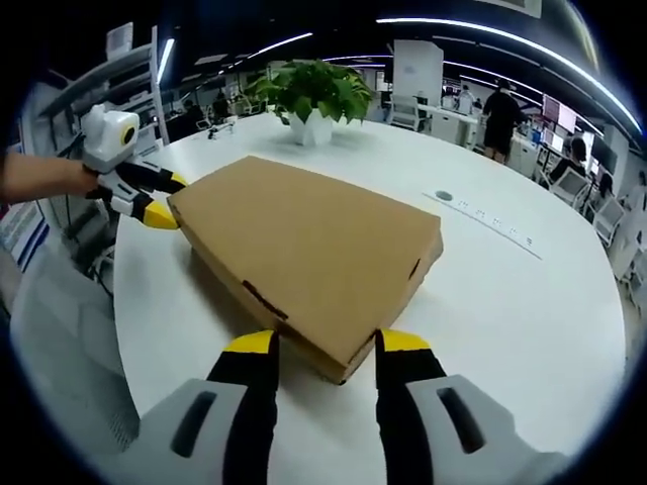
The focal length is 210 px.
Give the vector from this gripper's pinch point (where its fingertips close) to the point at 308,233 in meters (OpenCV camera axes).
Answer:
(-0.022, -0.059, 0.027)

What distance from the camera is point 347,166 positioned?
500mm

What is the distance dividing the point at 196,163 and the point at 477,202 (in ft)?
2.81

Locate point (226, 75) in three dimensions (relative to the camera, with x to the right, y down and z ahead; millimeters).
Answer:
(-2877, -4852, 4426)

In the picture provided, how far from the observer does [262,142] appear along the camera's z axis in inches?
28.48

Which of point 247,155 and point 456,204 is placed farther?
point 247,155

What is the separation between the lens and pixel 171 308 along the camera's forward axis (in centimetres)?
20.6

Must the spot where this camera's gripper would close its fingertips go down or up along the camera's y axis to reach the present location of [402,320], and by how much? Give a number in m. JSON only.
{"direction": "down", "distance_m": 0.029}

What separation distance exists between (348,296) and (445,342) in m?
0.14

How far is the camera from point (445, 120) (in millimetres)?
2232

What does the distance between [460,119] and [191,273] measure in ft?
10.54

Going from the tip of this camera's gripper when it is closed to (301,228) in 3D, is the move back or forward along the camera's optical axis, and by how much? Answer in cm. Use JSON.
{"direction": "forward", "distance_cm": 3.2}

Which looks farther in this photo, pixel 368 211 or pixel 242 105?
pixel 242 105

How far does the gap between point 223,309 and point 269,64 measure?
23.471 ft

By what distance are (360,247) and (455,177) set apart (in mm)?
489

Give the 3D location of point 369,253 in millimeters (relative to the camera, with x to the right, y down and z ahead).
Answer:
(30, 9, 137)

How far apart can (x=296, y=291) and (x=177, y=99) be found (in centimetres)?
715.0

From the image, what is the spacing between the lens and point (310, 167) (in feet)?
1.65

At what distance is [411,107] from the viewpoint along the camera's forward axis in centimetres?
252.0

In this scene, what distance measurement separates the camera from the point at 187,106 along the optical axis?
4.41m

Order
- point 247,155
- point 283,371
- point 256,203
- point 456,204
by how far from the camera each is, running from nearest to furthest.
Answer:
point 283,371
point 256,203
point 456,204
point 247,155

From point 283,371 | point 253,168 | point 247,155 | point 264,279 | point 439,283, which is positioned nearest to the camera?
point 264,279

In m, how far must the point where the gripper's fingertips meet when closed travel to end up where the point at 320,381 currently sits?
0.07

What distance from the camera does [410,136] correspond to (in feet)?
2.53

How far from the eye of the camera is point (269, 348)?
8.7 cm

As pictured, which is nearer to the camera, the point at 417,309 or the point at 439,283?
the point at 417,309

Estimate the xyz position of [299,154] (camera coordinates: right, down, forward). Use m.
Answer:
(-0.071, -0.248, 0.586)
